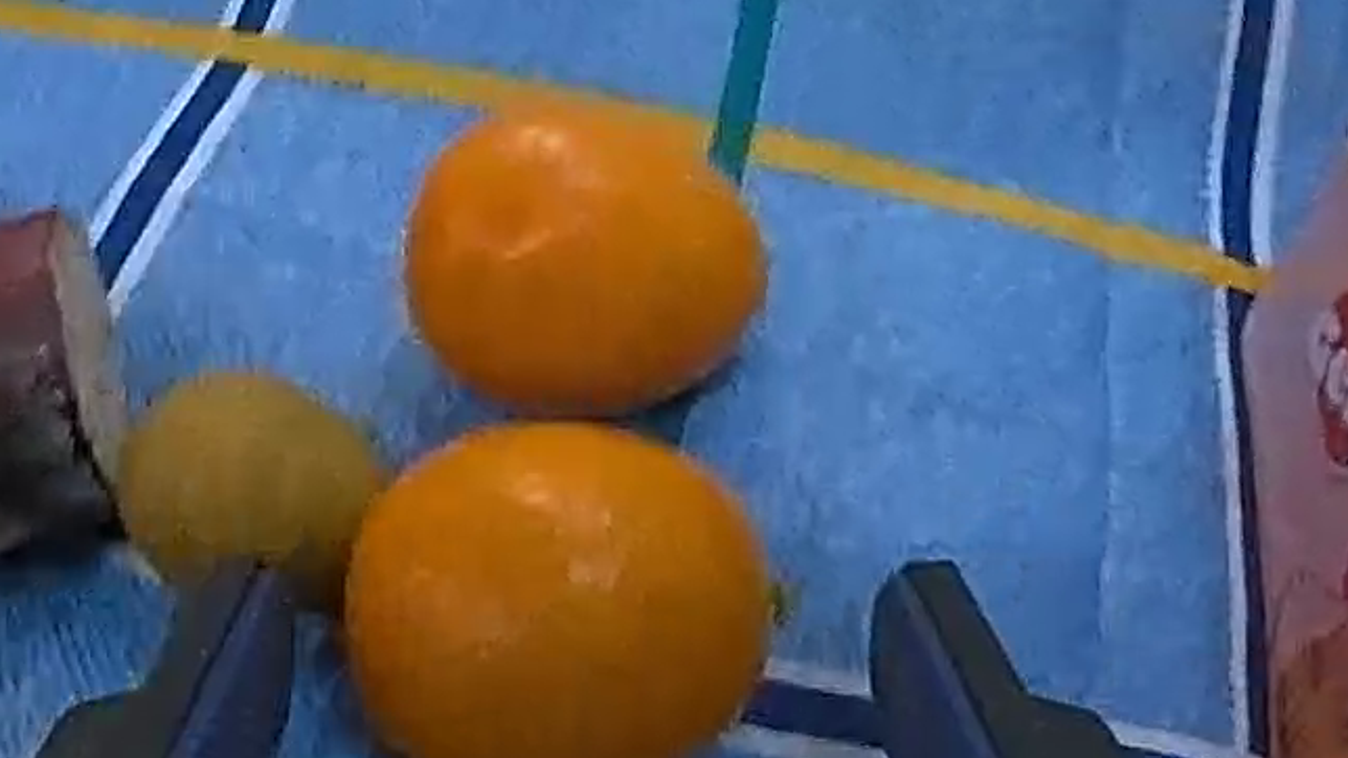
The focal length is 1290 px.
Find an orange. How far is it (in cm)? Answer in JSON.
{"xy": [553, 625], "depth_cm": 10.8}
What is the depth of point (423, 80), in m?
0.190
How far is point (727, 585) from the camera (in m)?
0.115
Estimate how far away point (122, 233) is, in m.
0.171
